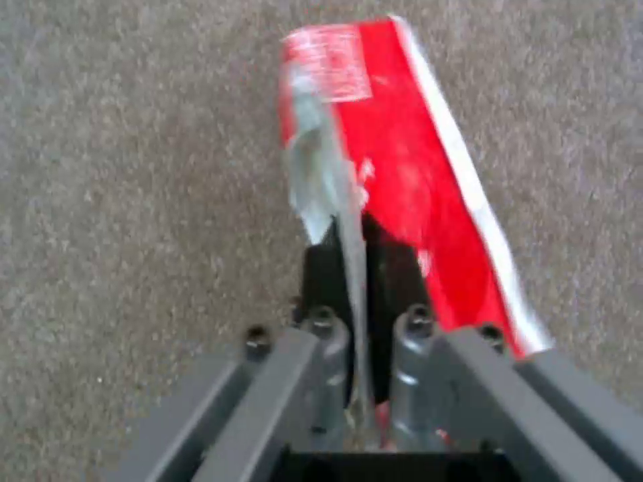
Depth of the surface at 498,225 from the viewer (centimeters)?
Estimated at 17.1 centimeters.
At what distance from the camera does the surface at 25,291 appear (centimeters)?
That's 12.7 centimeters.
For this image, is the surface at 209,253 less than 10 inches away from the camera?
Yes
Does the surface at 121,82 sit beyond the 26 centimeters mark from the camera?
No
